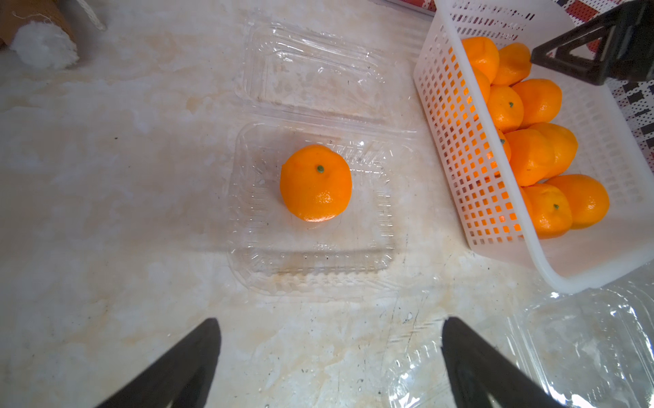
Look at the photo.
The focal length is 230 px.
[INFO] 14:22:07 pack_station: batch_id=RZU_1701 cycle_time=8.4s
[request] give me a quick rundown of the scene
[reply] A single orange fruit sits in an open clear container on a pale, mottled surface. To the right there's a white basket with more of the fruit, with a dark gripper-like part reaching over it. Another clear container is partly visible at the lower right, and two dark fingers show at the bottom edge.
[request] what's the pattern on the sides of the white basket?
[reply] rows of small holes
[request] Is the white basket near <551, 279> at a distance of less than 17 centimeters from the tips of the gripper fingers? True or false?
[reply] false
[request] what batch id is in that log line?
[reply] The batch id is RZU_1701.
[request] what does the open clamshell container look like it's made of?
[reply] It looks like thin, clear plastic.
